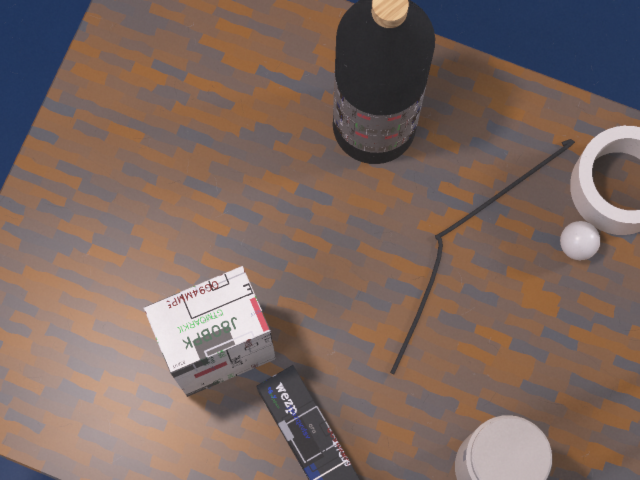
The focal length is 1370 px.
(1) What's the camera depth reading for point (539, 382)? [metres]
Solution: About 1.37 meters from the camera.
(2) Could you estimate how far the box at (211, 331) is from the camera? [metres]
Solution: 1.22 meters from the camera.
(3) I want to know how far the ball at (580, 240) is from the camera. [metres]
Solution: About 1.37 meters.
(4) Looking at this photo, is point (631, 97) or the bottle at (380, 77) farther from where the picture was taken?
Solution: Point (631, 97) is more distant.
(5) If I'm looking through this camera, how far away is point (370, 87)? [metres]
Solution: The camera is 1.21 meters from point (370, 87).
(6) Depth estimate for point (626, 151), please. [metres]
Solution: I'd say 1.42 meters.
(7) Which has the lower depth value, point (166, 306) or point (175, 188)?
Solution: That's point (166, 306).
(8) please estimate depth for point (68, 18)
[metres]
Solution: Roughly 2.21 meters.
